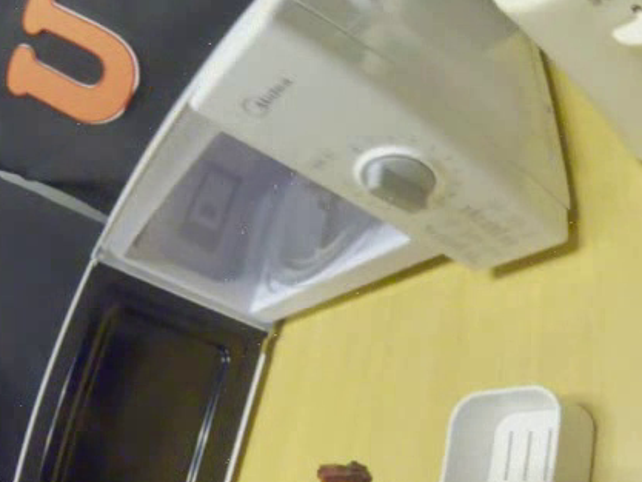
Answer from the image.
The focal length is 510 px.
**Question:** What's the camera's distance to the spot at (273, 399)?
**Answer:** It's 50.6 cm away.

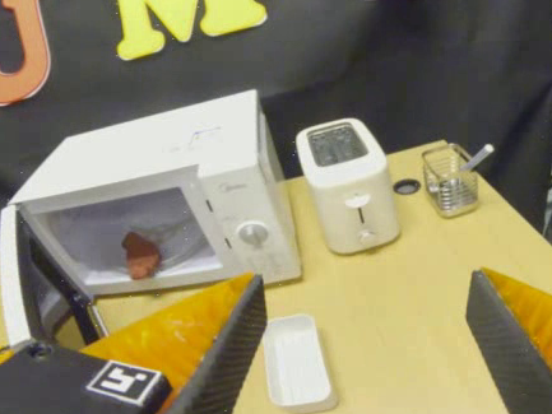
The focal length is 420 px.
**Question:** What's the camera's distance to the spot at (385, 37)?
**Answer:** It's 81.1 cm away.

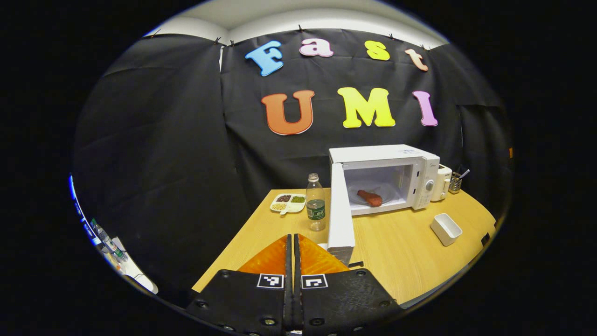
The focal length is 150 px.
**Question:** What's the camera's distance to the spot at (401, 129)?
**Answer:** It's 71.2 cm away.

